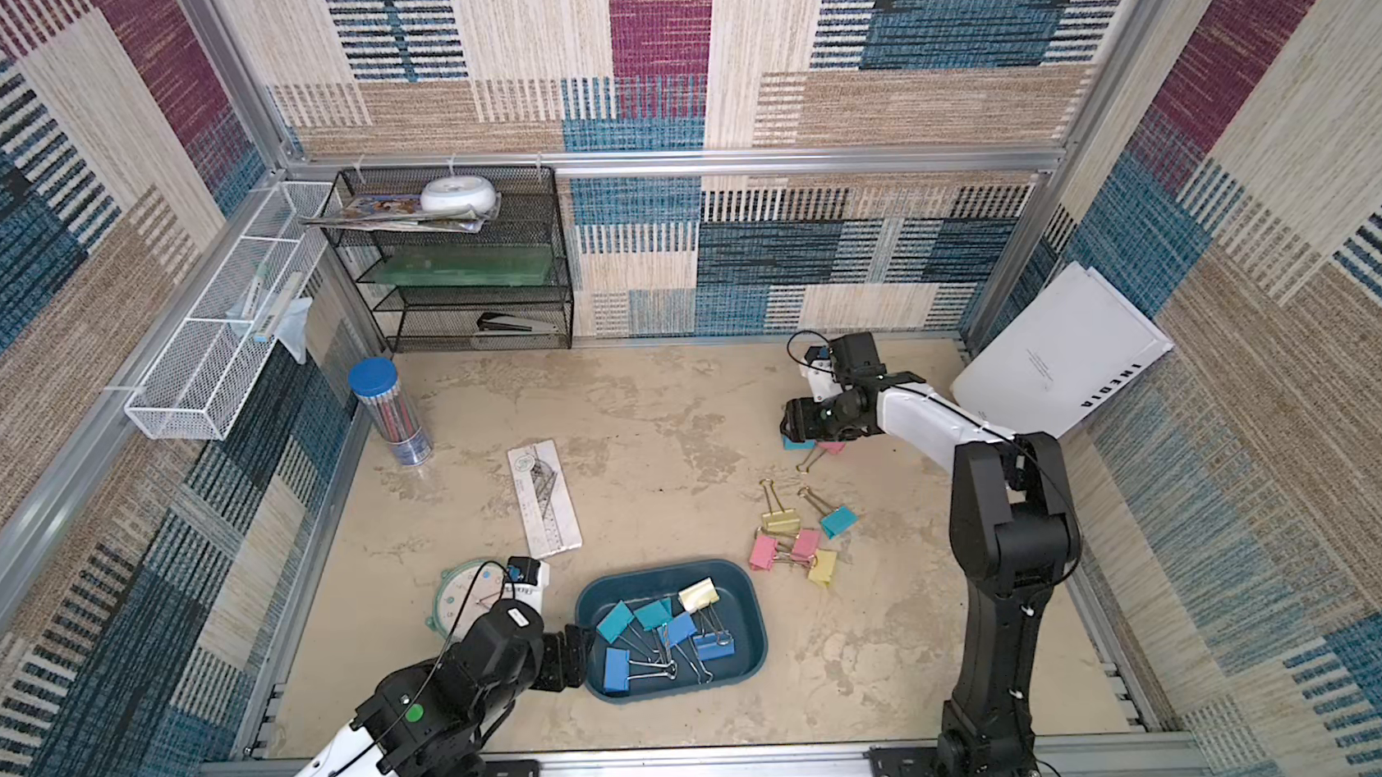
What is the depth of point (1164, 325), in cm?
80.8
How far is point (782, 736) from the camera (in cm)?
79.3
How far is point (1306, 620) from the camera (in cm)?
63.9
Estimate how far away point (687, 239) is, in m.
1.10
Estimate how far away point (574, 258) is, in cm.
112.1
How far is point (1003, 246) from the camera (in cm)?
111.6
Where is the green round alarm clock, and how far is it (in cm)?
(463, 588), 89.2 cm
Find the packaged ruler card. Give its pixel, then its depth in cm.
(552, 527), 97.2 cm
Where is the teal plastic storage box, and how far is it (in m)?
(654, 629), 0.855 m
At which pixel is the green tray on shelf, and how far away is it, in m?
(513, 263), 1.079 m
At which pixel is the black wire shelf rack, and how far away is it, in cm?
(438, 254), 106.6 cm
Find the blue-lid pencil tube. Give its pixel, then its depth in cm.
(376, 381), 91.5 cm
